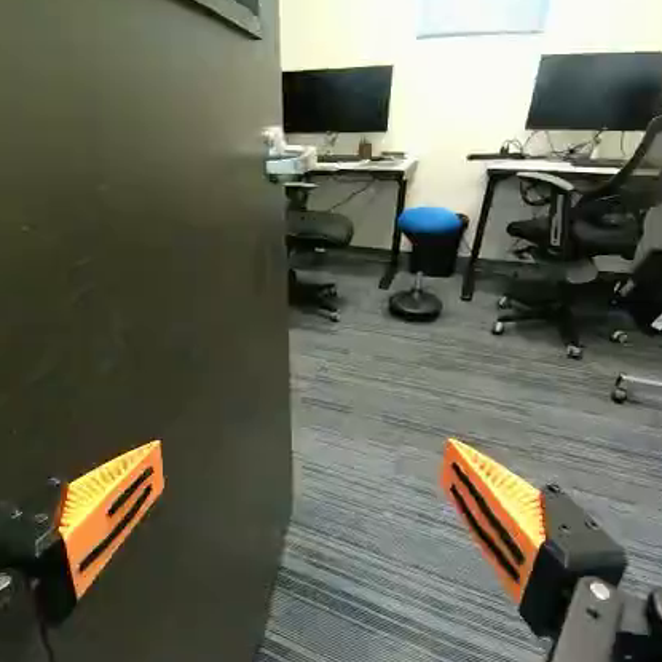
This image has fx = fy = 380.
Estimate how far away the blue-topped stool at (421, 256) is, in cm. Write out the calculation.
Physical span ≈ 60.1 cm
Endpoints: (404, 317), (436, 207)
Span in pixels = √((436 − 404)² + (317 − 207)²) = 115 px
Distance = focal length × physical span ÷ span in pixels = 380 × 60.1 ÷ 115 = 198.6 cm
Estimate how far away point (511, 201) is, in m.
2.601
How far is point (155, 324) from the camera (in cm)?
31.4
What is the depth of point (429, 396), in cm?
165.8
